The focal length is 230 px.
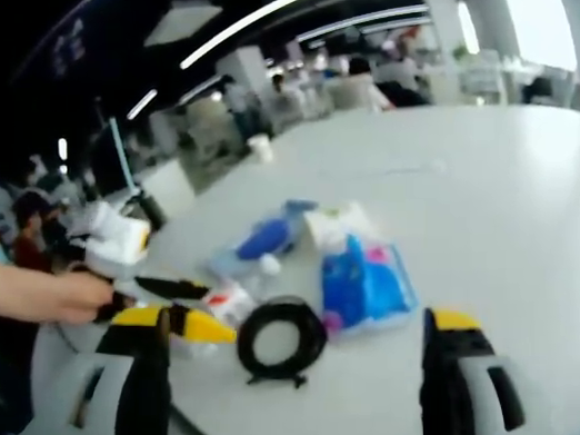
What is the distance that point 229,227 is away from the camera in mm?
537

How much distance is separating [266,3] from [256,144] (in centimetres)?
365.3

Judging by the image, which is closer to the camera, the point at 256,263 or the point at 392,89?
the point at 256,263

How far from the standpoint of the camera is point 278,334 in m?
0.265

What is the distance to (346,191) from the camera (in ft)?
1.600

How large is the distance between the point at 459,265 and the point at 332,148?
57.6cm

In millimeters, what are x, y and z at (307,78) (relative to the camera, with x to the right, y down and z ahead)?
(253, -2060, 3084)

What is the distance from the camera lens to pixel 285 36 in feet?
12.112

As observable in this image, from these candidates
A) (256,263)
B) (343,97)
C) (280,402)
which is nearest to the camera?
(280,402)

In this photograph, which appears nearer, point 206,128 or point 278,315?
point 278,315

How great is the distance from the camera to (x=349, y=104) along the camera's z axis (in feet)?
6.112

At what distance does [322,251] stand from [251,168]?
601mm

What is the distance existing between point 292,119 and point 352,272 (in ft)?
9.413

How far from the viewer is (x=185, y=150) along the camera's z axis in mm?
4158

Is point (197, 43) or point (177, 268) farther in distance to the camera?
point (197, 43)

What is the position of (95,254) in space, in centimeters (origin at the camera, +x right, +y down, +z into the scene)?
(-20.0, 4.0, 18.0)

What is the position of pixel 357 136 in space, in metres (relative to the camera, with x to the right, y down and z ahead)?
(0.235, -0.281, 0.769)

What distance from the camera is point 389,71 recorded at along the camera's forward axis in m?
2.313

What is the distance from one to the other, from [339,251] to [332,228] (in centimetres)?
3.6

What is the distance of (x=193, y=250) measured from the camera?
504 mm

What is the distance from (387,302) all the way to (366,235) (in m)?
0.136

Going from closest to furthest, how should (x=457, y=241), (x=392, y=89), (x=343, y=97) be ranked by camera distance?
1. (x=457, y=241)
2. (x=343, y=97)
3. (x=392, y=89)

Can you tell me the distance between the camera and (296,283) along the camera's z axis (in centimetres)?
32.9
